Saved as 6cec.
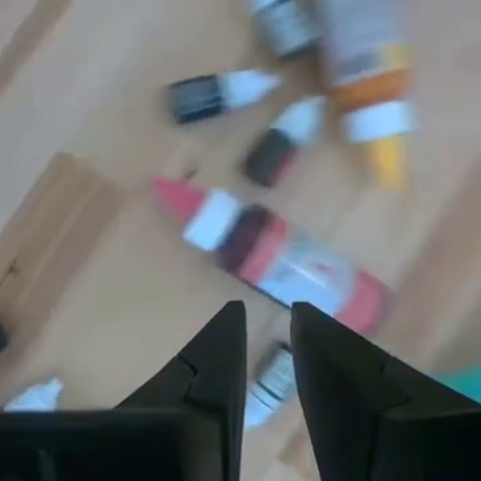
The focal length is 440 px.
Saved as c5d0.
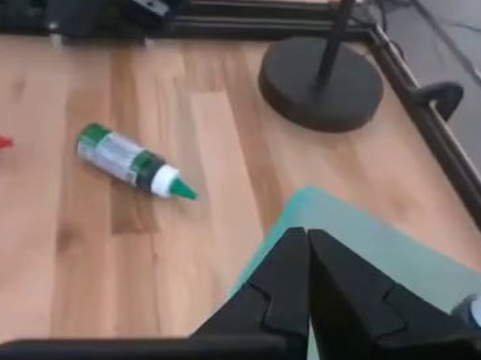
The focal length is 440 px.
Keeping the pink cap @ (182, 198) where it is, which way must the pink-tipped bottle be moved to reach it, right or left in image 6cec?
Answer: left
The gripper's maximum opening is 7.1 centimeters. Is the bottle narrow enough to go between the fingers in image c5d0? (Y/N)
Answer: Y
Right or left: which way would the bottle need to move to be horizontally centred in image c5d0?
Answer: right
